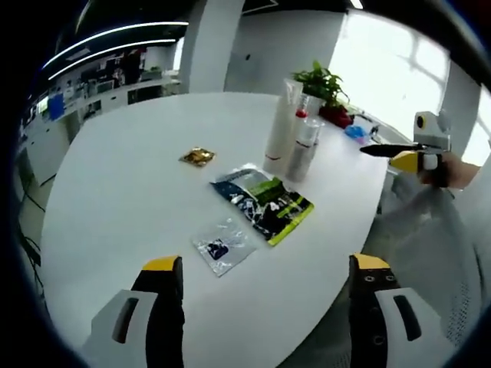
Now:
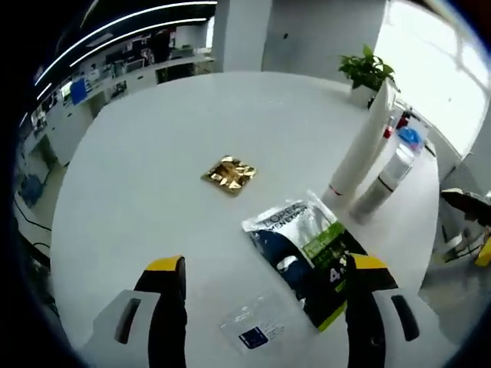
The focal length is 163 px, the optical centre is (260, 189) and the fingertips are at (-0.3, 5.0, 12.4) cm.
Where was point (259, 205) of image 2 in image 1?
[218, 171]
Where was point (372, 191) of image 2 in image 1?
[294, 150]
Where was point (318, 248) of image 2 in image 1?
[260, 191]
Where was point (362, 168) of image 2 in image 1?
[283, 136]
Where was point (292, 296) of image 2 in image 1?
[246, 219]
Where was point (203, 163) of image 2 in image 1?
[178, 152]
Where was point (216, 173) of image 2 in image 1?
[189, 156]
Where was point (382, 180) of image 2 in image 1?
[298, 141]
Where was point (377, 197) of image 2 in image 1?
[299, 153]
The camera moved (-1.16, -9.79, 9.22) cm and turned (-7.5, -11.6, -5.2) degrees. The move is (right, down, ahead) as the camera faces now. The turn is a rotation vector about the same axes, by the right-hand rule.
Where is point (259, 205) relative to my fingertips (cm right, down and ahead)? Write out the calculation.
Same point in image 1: (218, 171)
Lens distortion: small
With the camera's turn undone = (218, 171) rotated by (7.5, 11.6, 5.2) degrees = (254, 148)
Parallax in y = 148 - 205 = -57 px
Pixels from centre = 148 - 189 = -41 px
Depth = (focal length * move down - pixels from centre * move ahead) / parallax = (163 * (-9.79) - (-41) * 9.22) / (-57) = (-1595.77 - (-378.02)) / (-57) = -1217.75 / (-57) = 21.4 cm
Right of the camera = (x - centre x) * depth / focal length = (259 - 260) * 21.4 / 163 = -0.1 cm
Down from the camera = (y - centre y) * depth / focal length = (205 - 189) * 21.4 / 163 = 2.1 cm
Offset = (right, down, depth) - fingertips = (-0.1, 2.1, 21.4) - (-0.3, 5.0, 12.4) = (0.2, -2.9, 9.0) cm
Would the fingertips close on that exact spot? no
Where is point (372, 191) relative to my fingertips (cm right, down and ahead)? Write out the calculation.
Same point in image 1: (294, 150)
Lens distortion: noticeable, but triangulation still works here
With the camera's turn undone = (294, 150) rotated by (7.5, 11.6, 5.2) degrees = (338, 128)
Parallax in y = 128 - 191 = -63 px
Pixels from centre = 128 - 189 = -61 px
Depth = (focal length * move down - pixels from centre * move ahead) / parallax = (163 * (-9.79) - (-61) * 9.22) / (-63) = (-1595.77 - (-562.42)) / (-63) = -1033.35 / (-63) = 16.4 cm
Right of the camera ≈ 13.5 cm
Down from the camera ≈ 0.3 cm
Offset = (right, down, depth) - fingertips = (13.5, 0.3, 16.4) - (-0.3, 5.0, 12.4) = (13.8, -4.7, 4.0) cm
Would the fingertips close on that exact spot? no
